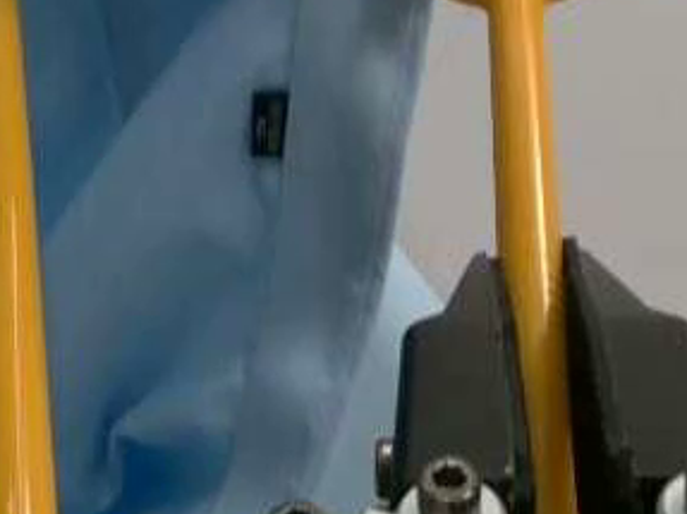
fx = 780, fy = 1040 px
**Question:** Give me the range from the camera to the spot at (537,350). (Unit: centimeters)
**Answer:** Approx. 12.0cm

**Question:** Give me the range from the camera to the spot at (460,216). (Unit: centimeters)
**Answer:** Approx. 60.4cm

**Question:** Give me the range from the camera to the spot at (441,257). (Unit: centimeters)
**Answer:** Approx. 60.9cm

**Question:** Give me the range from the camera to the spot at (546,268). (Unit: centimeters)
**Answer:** Approx. 12.6cm

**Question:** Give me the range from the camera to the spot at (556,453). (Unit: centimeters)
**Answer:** Approx. 11.3cm

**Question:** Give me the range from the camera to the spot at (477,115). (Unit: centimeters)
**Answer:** Approx. 61.5cm

